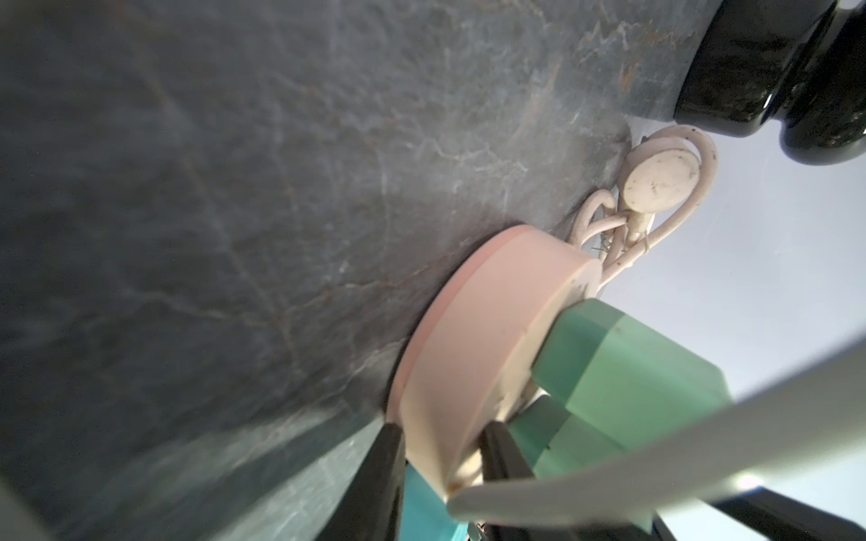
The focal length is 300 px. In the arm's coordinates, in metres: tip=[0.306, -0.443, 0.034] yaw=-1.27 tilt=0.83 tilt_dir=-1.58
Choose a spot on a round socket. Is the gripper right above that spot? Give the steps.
Round socket: at (472, 346)
Going straight down, the gripper lands at: (437, 438)
Error right in the picture ≈ 0.014 m
Error up in the picture ≈ 0.031 m
Picture right, in the arm's axes = (cos(yaw), sin(yaw)) = (cos(-1.27), sin(-1.27)) = (0.296, -0.955)
Picture up, in the arm's axes = (-sin(yaw), cos(yaw)) = (0.955, 0.296)
Move = error right × picture right + error up × picture up = 0.014 × (0.296, -0.955) + 0.031 × (0.955, 0.296) = (0.034, -0.004) m
Goal = tip + move = (0.306, -0.443) + (0.034, -0.004) = (0.340, -0.447) m
Length of the move = √(0.034² + (-0.004)²) = 0.034 m
Lined up (within 0.02 m)? 0.034 ≥ 0.02, so no
